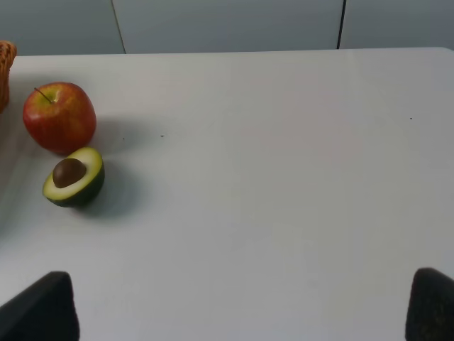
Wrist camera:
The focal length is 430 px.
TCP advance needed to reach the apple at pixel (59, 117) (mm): 379
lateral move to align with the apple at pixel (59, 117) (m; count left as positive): +0.192
